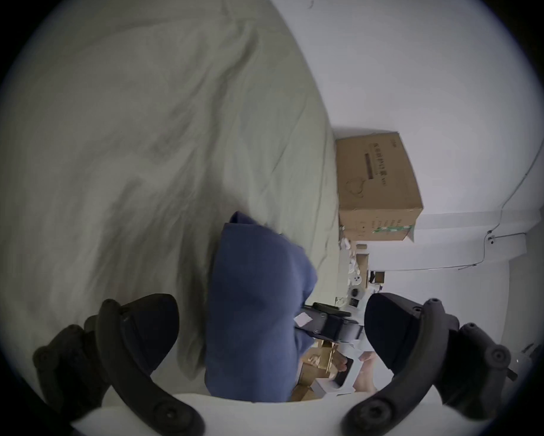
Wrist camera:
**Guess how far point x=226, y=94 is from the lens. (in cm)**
That's 14.3 cm.

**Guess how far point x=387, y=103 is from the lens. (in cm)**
Somewhere near 71.6 cm.

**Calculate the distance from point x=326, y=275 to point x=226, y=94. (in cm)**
58.7 cm or so.

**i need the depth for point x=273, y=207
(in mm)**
Its depth is about 222 mm.

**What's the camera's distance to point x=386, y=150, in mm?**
It's roughly 870 mm from the lens.

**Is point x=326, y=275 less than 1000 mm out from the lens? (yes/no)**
Yes

